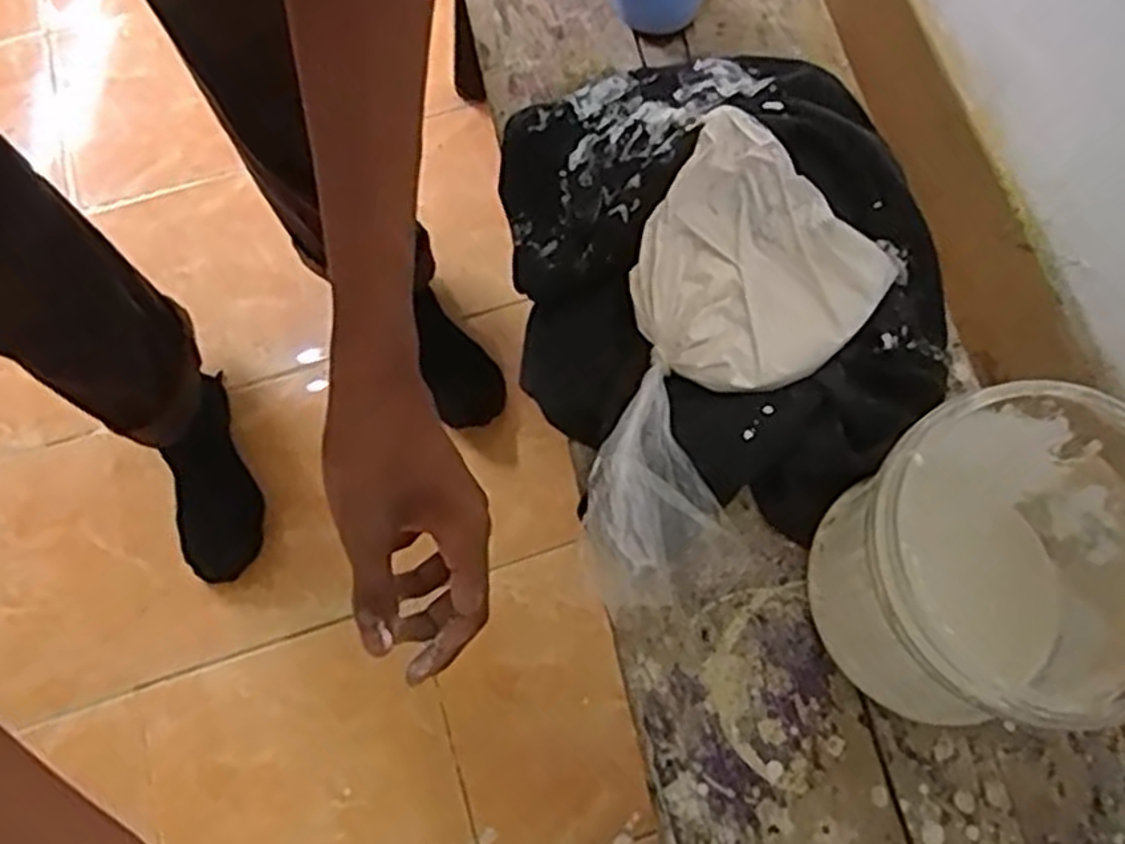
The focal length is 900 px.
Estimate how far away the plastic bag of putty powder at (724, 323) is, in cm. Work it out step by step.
Edge pixels: (849, 223), (600, 596)
Physical size ~ 25.8 cm
Size in pixels = sqrt((849 - 600)**2 + (596 - 223)**2) = 448 px
Distance from the camera = focal length * physical size / size in pixels = 900 * 25.8 / 448 = 51.8 cm
